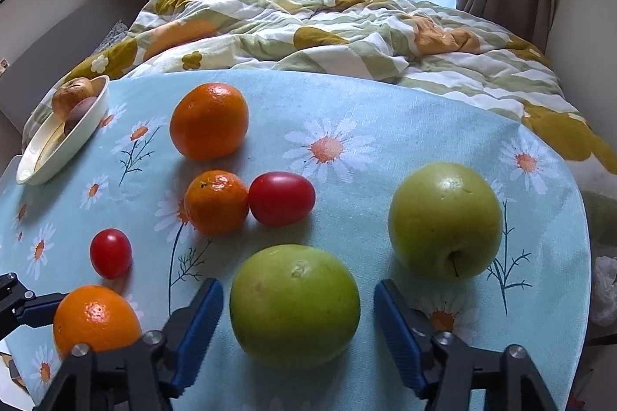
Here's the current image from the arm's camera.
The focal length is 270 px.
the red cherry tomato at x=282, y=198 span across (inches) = 1.4
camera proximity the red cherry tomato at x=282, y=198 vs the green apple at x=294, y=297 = green apple
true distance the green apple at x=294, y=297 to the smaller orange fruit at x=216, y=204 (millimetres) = 71
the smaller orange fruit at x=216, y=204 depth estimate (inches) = 5.2
